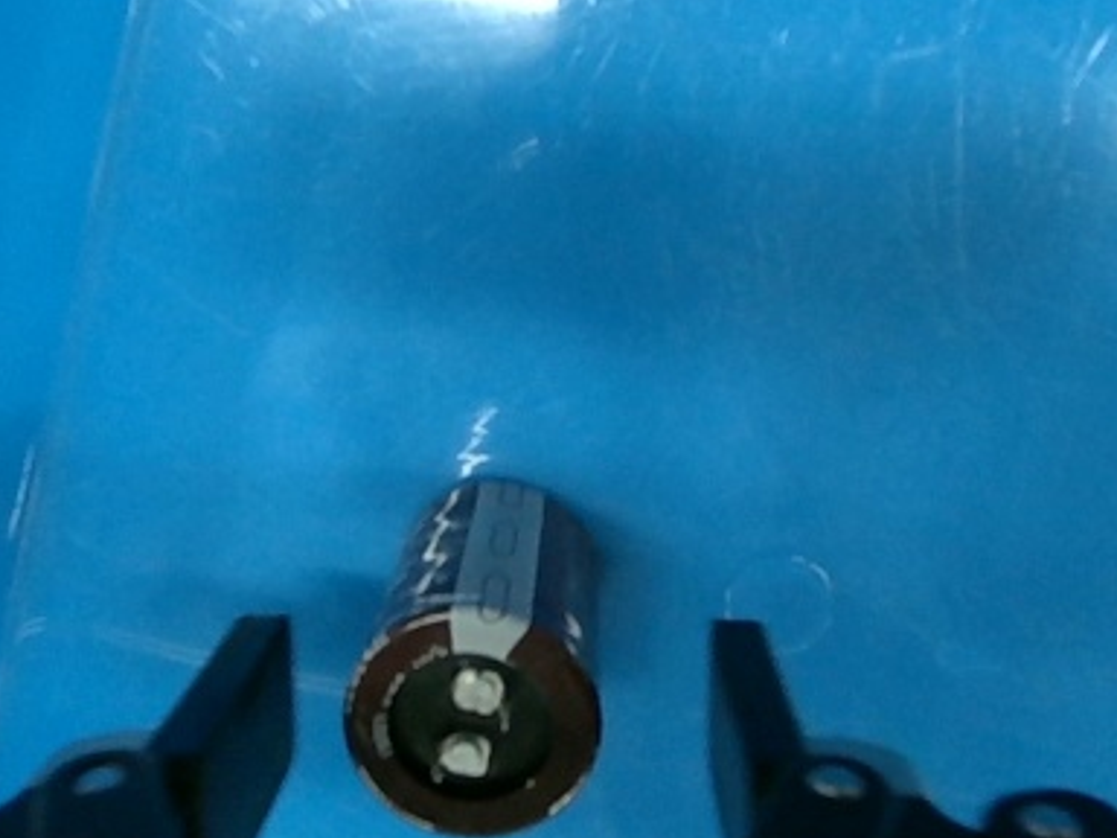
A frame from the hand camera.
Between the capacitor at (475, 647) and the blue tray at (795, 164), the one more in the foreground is the capacitor.
